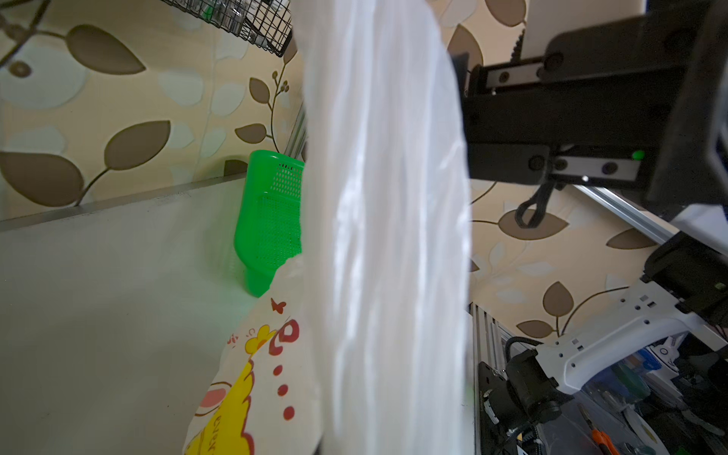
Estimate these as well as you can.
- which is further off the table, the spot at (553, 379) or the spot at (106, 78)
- It's the spot at (106, 78).
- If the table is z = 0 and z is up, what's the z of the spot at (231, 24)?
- Its height is 32 cm.
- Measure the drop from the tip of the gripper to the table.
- I'd estimate 28 cm.
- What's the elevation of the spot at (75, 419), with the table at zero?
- It's 0 cm up.
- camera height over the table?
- The camera is at 37 cm.
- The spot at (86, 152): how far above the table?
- It's 7 cm up.
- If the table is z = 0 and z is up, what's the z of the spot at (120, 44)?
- Its height is 22 cm.
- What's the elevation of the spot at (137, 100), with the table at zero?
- It's 15 cm up.
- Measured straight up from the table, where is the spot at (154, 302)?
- It's 0 cm up.
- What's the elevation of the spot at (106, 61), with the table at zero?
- Its height is 20 cm.
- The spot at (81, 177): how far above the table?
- It's 4 cm up.
